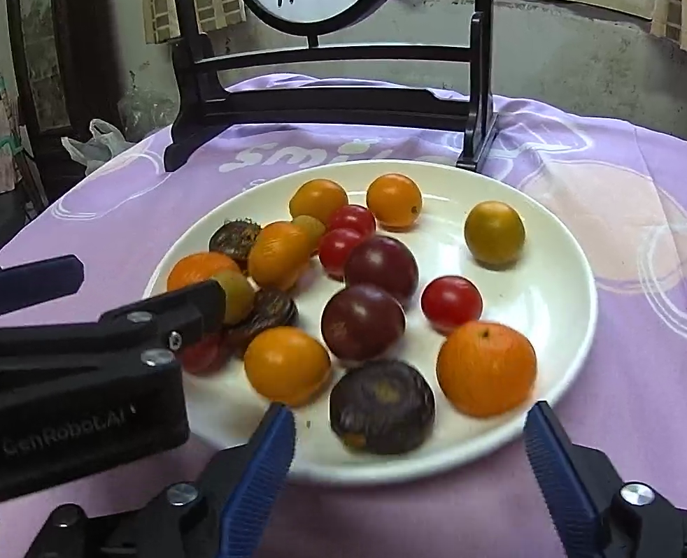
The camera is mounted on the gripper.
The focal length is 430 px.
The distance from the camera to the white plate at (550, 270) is 9 in.
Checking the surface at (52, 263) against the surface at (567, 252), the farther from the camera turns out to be the surface at (567, 252).
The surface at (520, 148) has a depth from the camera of 15 in.
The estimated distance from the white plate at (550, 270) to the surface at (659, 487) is 5 in.
